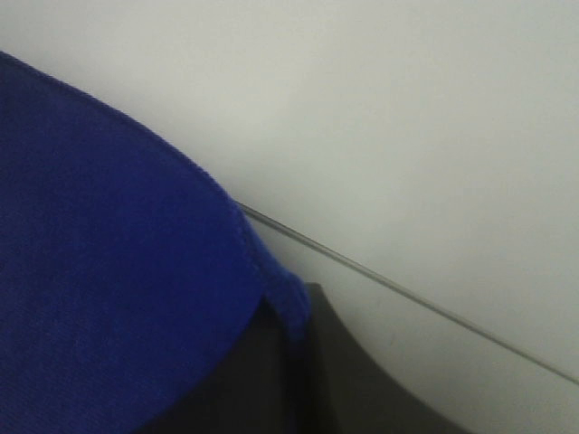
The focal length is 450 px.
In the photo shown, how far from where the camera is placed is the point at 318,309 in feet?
0.332

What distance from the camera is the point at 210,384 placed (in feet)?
0.242

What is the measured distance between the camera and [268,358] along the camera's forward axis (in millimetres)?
82

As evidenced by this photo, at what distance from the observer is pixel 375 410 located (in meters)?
0.066

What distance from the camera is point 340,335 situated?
0.296 ft

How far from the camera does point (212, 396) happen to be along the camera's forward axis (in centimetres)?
7.0

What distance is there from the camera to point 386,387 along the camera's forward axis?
0.073 meters

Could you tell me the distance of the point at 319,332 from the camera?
0.300 feet
